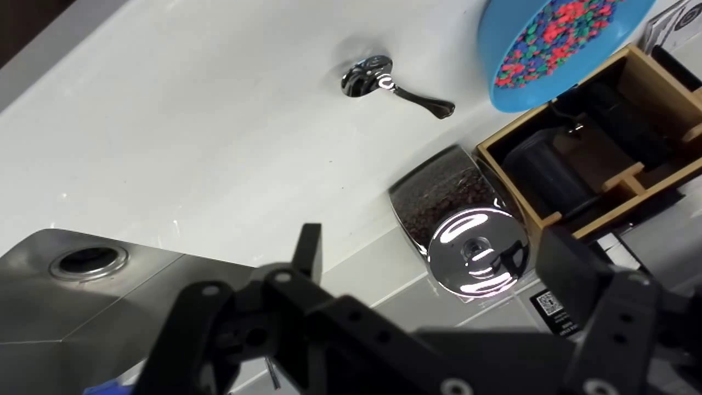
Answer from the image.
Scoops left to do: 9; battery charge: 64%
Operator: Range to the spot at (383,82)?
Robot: 38 cm
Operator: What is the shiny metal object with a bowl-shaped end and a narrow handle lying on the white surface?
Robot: It is a metal spoon.
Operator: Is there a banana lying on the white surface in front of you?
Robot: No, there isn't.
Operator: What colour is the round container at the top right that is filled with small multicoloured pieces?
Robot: The round container is blue.
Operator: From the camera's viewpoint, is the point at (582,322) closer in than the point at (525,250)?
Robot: yes
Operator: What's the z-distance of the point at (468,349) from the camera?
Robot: 9 cm
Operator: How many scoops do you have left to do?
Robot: You have 9 scoops left to do.
